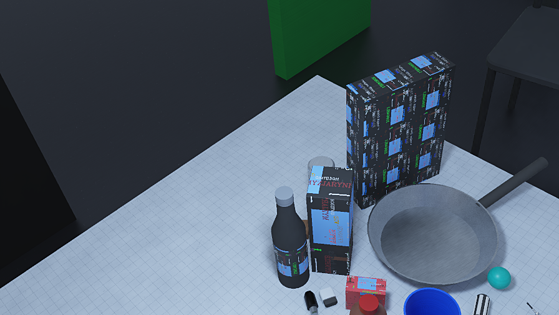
Kindly provide the distance between the spot at pixel [463, 259] and the plug at pixel [328, 297]. (Unit: cm)
The spot at pixel [463, 259] and the plug at pixel [328, 297] are 26.7 centimeters apart.
How much distance separates the camera from the box at pixel [397, 125] (cm)?
Seen from the camera, the box at pixel [397, 125] lies at a depth of 105.1 centimeters.
Could you work out the distance between the bottle at pixel [289, 241] and the spot at pixel [430, 243] (cm)?
The 3D distance between the bottle at pixel [289, 241] and the spot at pixel [430, 243] comes to 30.8 centimeters.
Figure out whether the bottle at pixel [289, 241] or the spot at pixel [483, 181] is nearer the camera.
Out of the spot at pixel [483, 181] and the bottle at pixel [289, 241], closest to the camera is the bottle at pixel [289, 241].
How far off is the plug at pixel [328, 297] from whoever took this picture (cm)?
Along the camera's viewing axis, the plug at pixel [328, 297] is 100.8 centimeters out.
